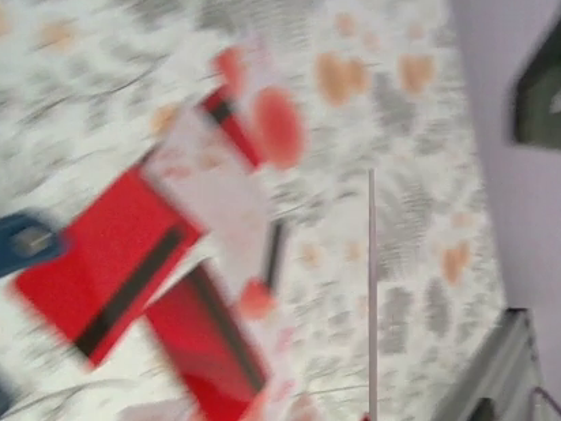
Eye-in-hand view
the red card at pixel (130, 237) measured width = 5.1cm
